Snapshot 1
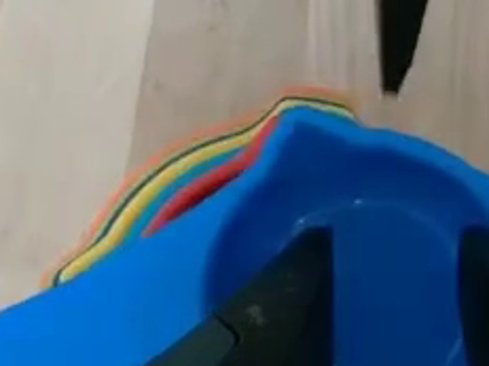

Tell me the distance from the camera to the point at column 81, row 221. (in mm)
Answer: 199 mm.
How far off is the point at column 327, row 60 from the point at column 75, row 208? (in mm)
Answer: 85 mm.
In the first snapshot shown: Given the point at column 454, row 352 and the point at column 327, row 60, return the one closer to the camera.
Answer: The point at column 454, row 352.
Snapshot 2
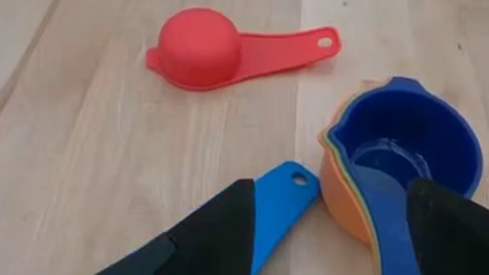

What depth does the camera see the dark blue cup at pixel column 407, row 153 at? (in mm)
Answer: 257 mm.
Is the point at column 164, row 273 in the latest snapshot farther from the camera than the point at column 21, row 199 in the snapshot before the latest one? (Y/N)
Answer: N.
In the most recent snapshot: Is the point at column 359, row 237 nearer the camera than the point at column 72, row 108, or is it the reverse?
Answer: The point at column 359, row 237.
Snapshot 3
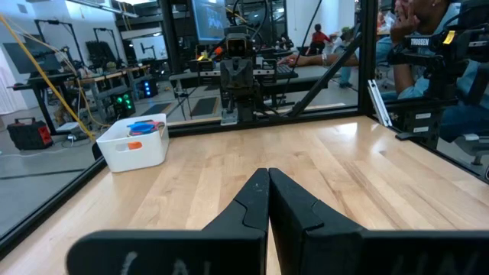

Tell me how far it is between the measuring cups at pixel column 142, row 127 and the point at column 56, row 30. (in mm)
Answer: 4877 mm.
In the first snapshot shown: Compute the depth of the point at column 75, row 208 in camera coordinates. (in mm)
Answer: 200 mm.
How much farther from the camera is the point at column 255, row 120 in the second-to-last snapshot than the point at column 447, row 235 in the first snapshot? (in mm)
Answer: 179 mm.
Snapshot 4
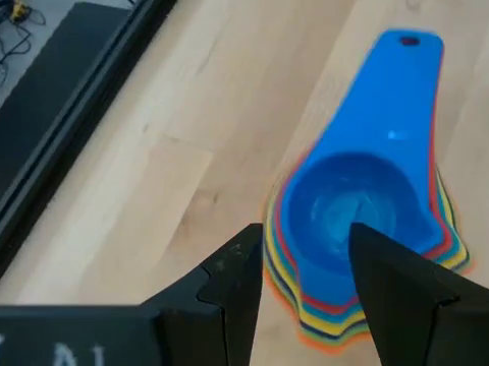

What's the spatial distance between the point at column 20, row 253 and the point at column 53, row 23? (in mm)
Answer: 2086 mm.
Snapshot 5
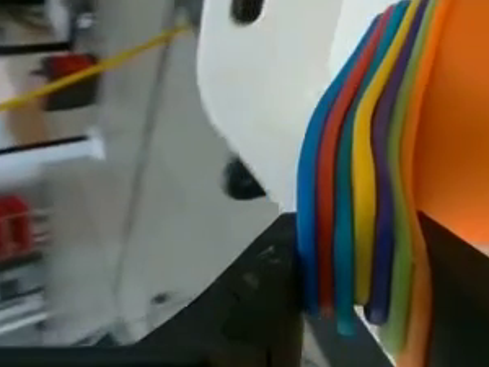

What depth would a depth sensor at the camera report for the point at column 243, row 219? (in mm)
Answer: 2393 mm.
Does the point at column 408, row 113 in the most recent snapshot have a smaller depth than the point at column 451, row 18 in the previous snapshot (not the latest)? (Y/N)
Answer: Y.
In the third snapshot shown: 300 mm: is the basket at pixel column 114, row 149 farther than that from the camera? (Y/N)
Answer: Y.
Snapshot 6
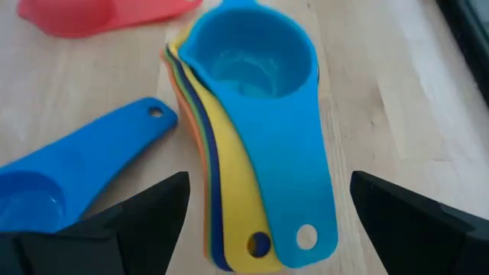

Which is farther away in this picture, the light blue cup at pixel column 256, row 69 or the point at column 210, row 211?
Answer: The light blue cup at pixel column 256, row 69.
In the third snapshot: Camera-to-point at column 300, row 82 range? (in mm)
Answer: 1114 mm.
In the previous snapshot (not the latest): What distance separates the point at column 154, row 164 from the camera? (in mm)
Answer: 3308 mm.
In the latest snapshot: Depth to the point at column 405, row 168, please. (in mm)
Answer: 188 mm.
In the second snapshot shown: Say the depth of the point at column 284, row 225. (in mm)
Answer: 239 mm.
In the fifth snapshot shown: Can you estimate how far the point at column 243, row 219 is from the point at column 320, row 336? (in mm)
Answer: 625 mm.
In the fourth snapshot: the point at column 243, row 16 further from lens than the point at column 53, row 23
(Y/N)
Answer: N.
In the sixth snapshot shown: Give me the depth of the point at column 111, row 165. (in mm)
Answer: 133 mm.
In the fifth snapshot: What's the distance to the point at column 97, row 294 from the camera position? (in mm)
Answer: 5442 mm.
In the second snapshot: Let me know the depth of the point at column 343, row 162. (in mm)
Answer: 216 mm.
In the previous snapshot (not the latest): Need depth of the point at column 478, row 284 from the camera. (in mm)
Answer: 69 mm.
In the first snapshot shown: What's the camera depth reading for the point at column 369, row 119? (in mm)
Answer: 201 mm.
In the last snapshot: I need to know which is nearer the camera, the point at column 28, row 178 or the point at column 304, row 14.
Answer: The point at column 28, row 178.
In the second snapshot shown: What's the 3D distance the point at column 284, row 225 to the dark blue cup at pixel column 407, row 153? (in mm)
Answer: 88 mm.
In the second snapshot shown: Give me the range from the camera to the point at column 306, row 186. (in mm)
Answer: 260 mm.
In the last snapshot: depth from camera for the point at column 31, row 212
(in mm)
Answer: 127 mm.
